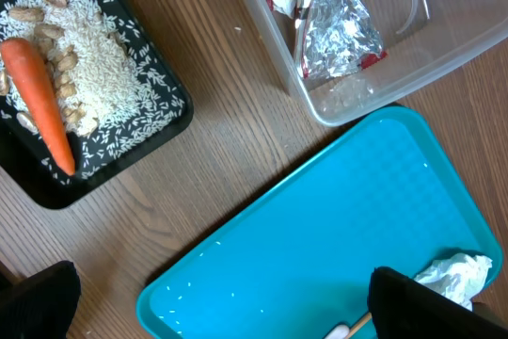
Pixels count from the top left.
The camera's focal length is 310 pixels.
Would a gripper entering from the right border of the photo reach the black tray at <20, 152> sooner than one entering from the left border? -> No.
To grab the rice at <112, 94>, should the gripper head right or left in the camera's view? -> Left.
Were the foil wrapper at <340, 41> swapped with the rice at <112, 94>, would the foil wrapper at <340, 41> move toward the right side of the frame? -> No.
